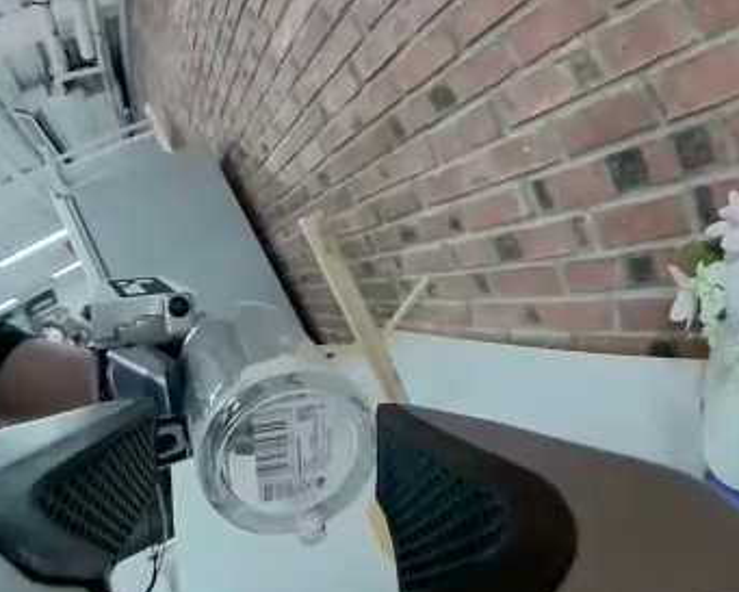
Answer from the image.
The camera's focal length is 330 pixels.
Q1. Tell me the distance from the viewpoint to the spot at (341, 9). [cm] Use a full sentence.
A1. The distance from the camera to the spot at (341, 9) is 42.6 centimeters.

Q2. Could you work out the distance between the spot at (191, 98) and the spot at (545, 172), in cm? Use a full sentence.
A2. A straight line from the spot at (191, 98) to the spot at (545, 172) would be 123.7 centimeters long.

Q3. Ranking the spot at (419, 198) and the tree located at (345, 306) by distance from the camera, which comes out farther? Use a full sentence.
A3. Checking the spot at (419, 198) against the tree located at (345, 306), the farther from the camera turns out to be the spot at (419, 198).

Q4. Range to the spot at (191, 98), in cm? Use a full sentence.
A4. The range from the camera to the spot at (191, 98) is 99.8 centimeters.

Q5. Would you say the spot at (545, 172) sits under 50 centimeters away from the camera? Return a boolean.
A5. true

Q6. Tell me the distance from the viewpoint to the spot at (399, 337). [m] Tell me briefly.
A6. The depth of the spot at (399, 337) is 0.803 meters.

